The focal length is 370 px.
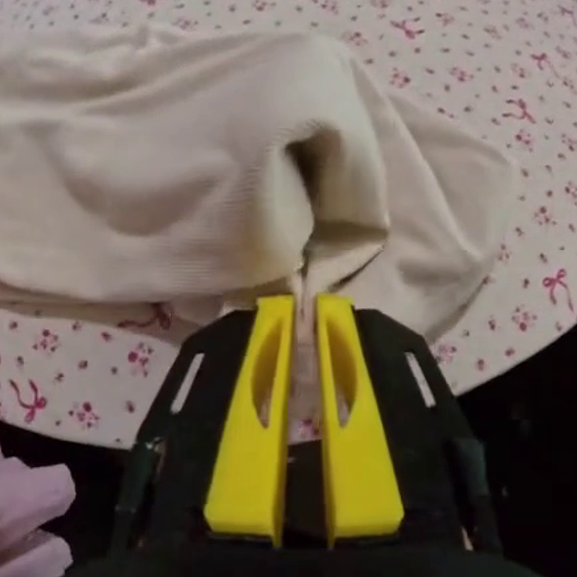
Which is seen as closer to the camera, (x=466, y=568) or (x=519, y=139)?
(x=466, y=568)

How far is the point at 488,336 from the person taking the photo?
222mm

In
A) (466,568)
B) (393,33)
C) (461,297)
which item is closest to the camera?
(466,568)

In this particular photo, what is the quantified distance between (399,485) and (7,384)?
0.901ft

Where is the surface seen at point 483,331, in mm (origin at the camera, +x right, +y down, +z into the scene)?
(129, 27, 223)

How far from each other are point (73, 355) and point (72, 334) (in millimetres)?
14

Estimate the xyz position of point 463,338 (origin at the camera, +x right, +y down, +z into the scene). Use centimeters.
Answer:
(11.4, 3.1, 22.2)

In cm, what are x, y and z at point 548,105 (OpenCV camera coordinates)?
(23.0, -16.6, 25.9)

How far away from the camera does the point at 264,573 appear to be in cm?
4.5

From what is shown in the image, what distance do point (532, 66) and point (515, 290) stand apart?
0.225 meters

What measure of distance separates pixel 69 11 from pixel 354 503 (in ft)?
1.501

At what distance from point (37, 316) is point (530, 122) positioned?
1.347ft

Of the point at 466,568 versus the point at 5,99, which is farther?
the point at 5,99

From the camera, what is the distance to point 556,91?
26.2cm

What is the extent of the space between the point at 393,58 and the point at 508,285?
0.199 meters

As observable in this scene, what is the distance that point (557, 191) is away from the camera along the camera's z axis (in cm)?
24.3

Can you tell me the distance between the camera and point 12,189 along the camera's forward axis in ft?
0.749

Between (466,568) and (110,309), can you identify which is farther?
(110,309)

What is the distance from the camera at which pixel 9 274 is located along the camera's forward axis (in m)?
0.217

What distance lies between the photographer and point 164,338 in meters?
0.224

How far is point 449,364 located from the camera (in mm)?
219

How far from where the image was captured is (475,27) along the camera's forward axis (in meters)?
0.274

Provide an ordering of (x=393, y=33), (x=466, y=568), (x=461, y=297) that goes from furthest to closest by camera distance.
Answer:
(x=393, y=33), (x=461, y=297), (x=466, y=568)
